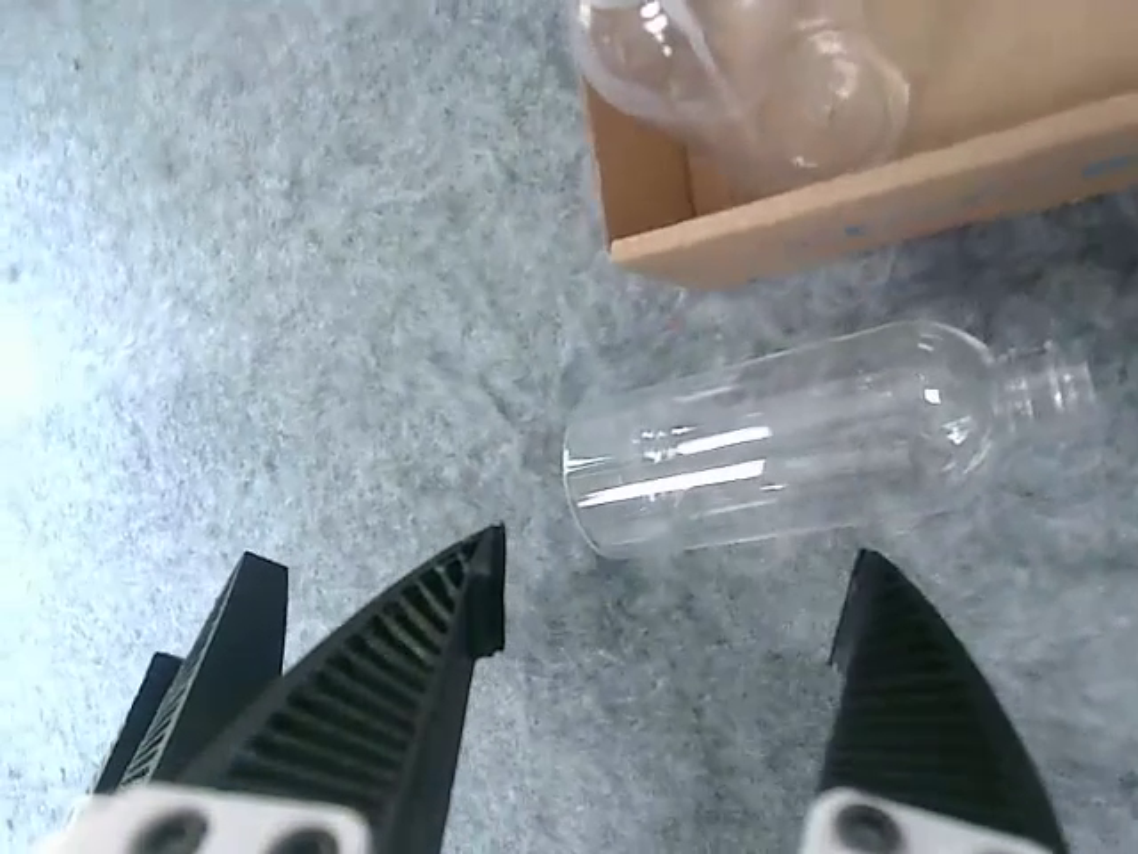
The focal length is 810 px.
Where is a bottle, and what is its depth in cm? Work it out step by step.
Location: (875, 426)
Opposite edges: (571, 503), (1089, 374)
Size in the image = sqrt((1089 - 571)**2 + (503 - 374)**2) = 534 px
True size ~ 13.9 cm
Distance = focal length * true size / size in the image = 810 * 13.9 / 534 = 21.1 cm
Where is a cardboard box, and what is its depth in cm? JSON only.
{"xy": [1025, 84], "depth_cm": 17.4}
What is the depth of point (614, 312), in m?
0.242
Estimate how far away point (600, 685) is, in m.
0.258
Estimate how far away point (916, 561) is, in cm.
19.9
